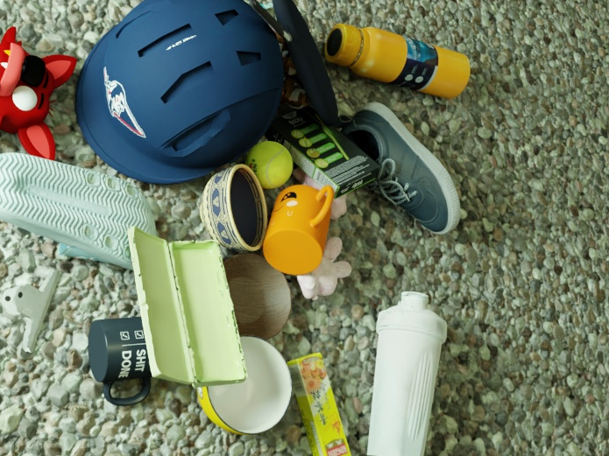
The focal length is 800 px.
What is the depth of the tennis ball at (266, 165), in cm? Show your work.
Edge pixels: (257, 143), (285, 183)
True size across the line of sight ≈ 6.6 cm
Size in pixels = √((285 − 257)² + (183 − 143)²) = 49 px
Distance from the camera = focal length × true size / size in pixels = 800 × 6.6 / 49 = 107.8 cm
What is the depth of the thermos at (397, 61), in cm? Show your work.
Edge pixels: (325, 40), (468, 80)
True size across the line of sight ≈ 23.2 cm
Size in pixels = √((468 − 325)² + (80 − 40)²) = 148 px
Distance from the camera = focal length × true size / size in pixels = 800 × 23.2 / 148 = 125.4 cm
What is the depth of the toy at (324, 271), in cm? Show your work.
Edge pixels: (342, 242), (301, 292)
True size across the line of sight ≈ 8.8 cm
Size in pixels = √((342 − 301)² + (292 − 242)²) = 65 px
Distance from the camera = focal length × true size / size in pixels = 800 × 8.8 / 65 = 108.3 cm
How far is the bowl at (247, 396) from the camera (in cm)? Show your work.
Edge pixels: (281, 354), (218, 426)
True size across the line of sight ≈ 11.6 cm
Size in pixels = √((281 − 218)² + (426 − 354)²) = 96 px
Distance from the camera = focal length × true size / size in pixels = 800 × 11.6 / 96 = 96.7 cm
